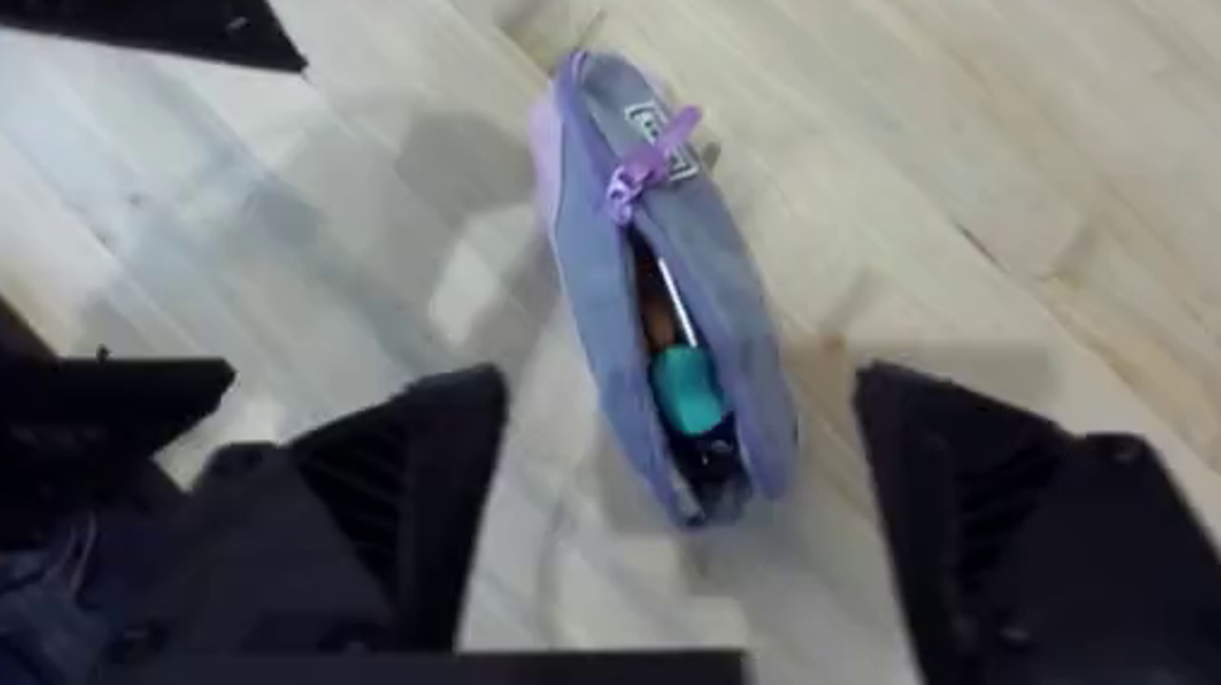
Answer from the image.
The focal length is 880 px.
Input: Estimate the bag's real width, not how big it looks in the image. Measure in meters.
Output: 0.079 m
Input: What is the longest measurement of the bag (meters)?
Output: 0.223 m
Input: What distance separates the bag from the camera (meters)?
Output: 0.352 m
